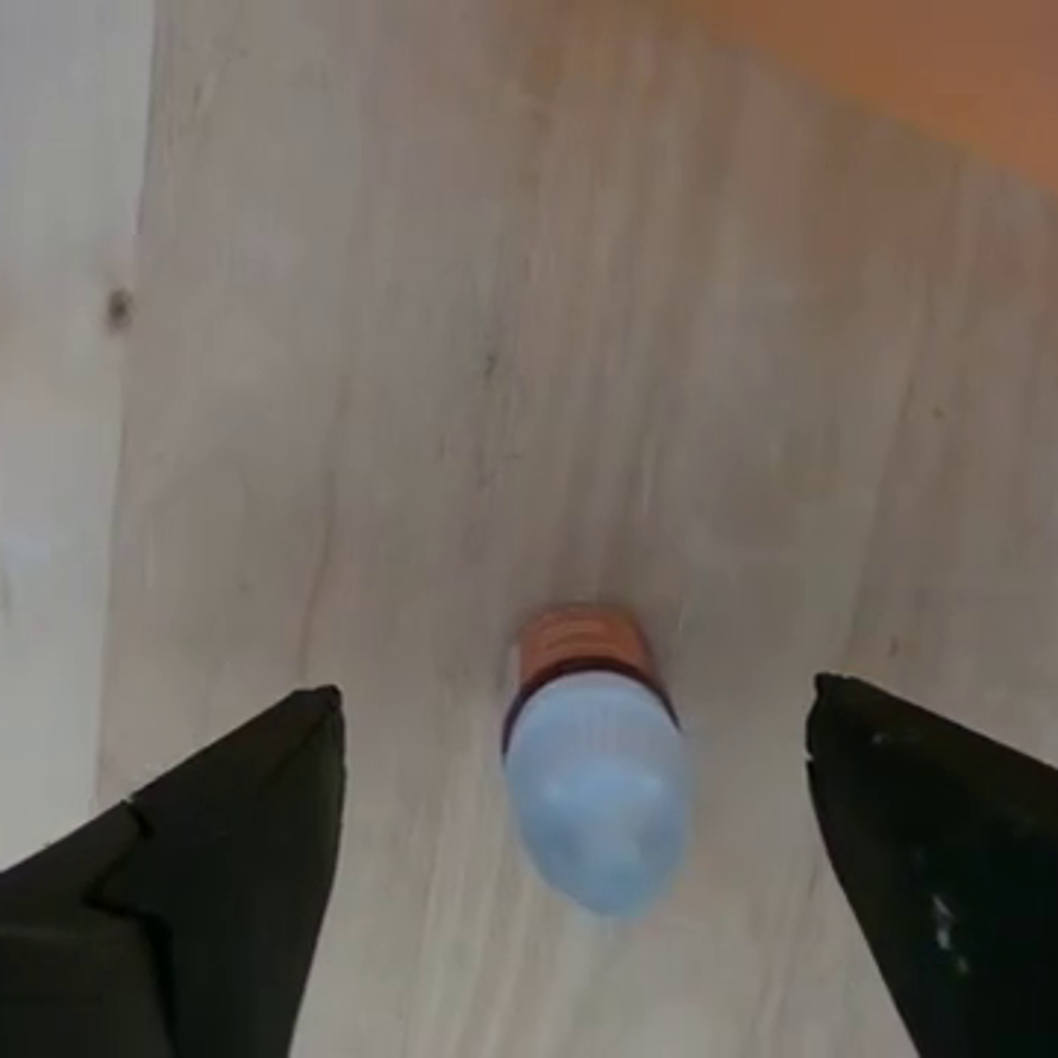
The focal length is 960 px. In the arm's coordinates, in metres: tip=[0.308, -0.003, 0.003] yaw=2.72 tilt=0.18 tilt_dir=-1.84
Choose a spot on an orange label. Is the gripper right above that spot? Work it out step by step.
Orange label: at (583, 639)
Where the gripper would land: (569, 703)
Gap right in the image: about 0.002 m
Gap up in the image: about 0.008 m
Image right, in the arm's axes = (cos(yaw), sin(yaw)) = (cos(2.72), sin(2.72)) = (-0.912, 0.409)
Image up, in the arm's axes = (-sin(yaw), cos(yaw)) = (-0.409, -0.912)
Move = gap right * image right + gap up * image up = 0.002 * (-0.912, 0.409) + 0.008 * (-0.409, -0.912) = (-0.005, -0.006) m
New position = tip + move = (0.308, -0.003) + (-0.005, -0.006) = (0.303, -0.009) m
Distance to move = sqrt((-0.005)^2 + (-0.006)^2) = 0.008 m
Lined up (within 0.02 m)? 0.008 < 0.02, so yes
